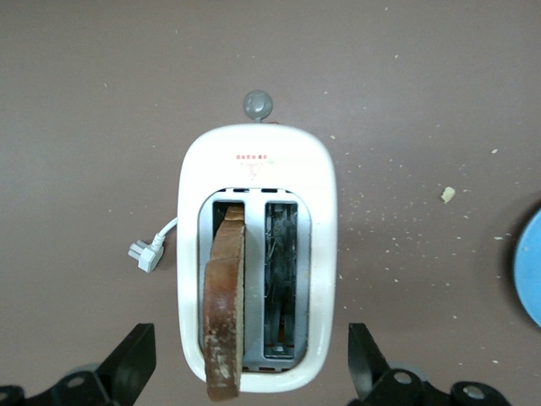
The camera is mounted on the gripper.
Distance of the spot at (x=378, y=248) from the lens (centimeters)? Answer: Approx. 41.4cm.
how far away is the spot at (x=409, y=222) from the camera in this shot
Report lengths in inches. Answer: Approx. 16.1in.
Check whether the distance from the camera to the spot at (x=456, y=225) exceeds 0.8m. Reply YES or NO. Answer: NO.
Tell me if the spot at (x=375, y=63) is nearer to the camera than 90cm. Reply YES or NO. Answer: YES.
